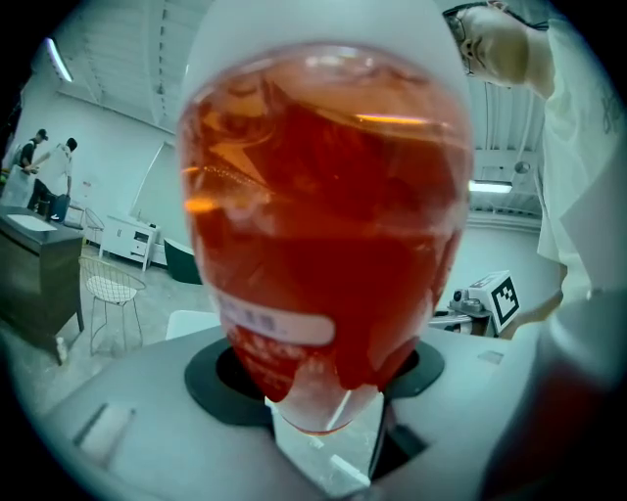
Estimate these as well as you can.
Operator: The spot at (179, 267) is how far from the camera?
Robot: Roughly 2.01 metres.
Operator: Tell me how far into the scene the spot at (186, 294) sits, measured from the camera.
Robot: Roughly 1.80 metres.
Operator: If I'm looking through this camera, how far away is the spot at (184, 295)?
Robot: Roughly 1.74 metres.
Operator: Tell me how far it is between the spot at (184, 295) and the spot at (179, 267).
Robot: Roughly 0.59 metres.
